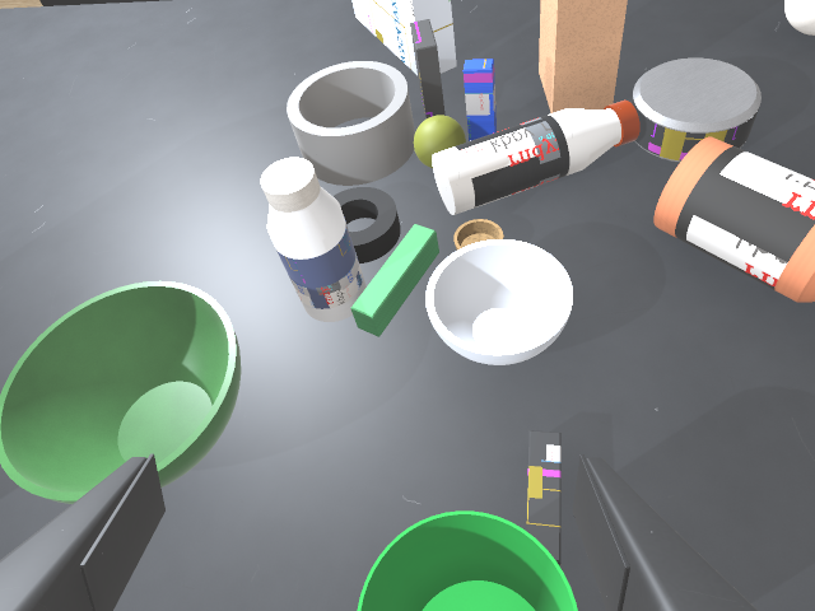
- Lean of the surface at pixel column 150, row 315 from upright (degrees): 24 deg
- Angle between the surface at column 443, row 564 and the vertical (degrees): 2 deg
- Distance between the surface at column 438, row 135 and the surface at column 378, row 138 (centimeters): 4 centimeters
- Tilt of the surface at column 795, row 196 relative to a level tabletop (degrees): 10 deg
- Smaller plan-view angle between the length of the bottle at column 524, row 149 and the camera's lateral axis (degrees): 19 deg
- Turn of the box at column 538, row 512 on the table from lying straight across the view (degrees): 81 deg
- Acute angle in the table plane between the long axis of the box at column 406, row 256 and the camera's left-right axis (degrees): 59 deg
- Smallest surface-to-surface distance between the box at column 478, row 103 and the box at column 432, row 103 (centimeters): 3 centimeters
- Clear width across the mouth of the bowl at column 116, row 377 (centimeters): 12 centimeters
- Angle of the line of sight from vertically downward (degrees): 38 deg
